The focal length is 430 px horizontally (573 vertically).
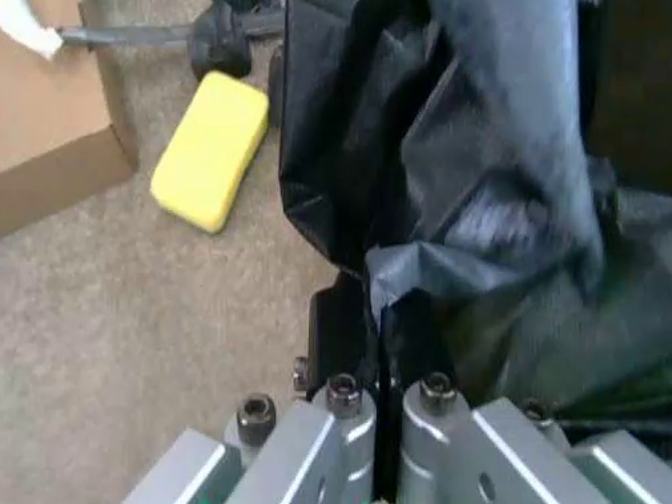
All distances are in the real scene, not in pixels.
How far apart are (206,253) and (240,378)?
0.305ft

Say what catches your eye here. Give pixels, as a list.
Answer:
- black garbage bag (486, 194)

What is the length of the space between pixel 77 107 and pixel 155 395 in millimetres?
197

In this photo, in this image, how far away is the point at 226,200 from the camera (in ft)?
1.264

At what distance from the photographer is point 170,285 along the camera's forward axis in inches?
14.83

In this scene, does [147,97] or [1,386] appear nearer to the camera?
[1,386]

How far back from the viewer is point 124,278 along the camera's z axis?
1.236ft

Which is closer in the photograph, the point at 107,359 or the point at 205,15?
the point at 107,359

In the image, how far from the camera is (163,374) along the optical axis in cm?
35.1

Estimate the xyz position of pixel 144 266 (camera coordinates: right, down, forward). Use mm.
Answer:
(-171, 10, 381)

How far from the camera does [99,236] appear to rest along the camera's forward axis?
38.9 cm

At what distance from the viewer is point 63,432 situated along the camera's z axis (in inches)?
13.06

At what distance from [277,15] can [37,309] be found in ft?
1.035

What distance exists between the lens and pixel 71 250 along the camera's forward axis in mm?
383

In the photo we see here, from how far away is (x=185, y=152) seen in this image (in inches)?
15.26

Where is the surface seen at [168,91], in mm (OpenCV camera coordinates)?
(-173, -124, 445)

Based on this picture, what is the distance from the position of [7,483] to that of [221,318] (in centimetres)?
18.6
